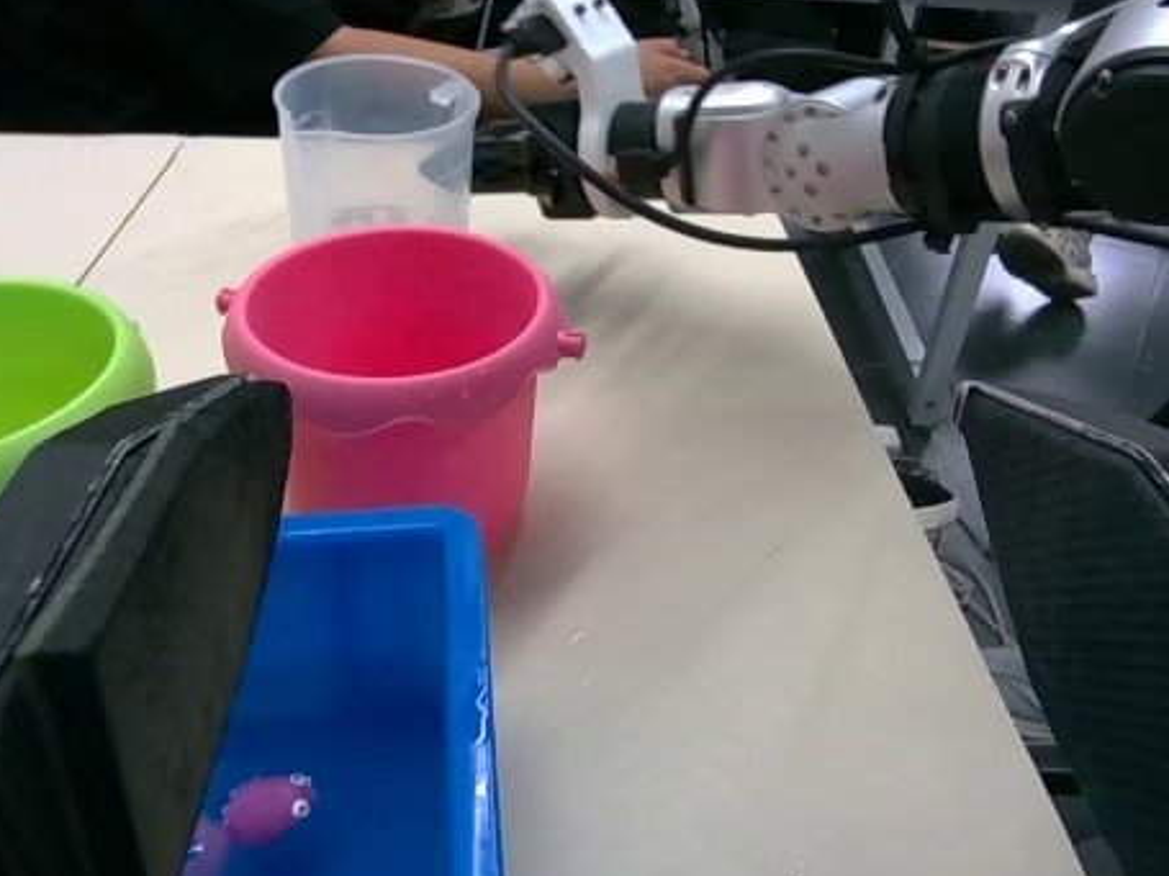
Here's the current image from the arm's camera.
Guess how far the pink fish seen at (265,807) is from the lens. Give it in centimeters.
26 cm
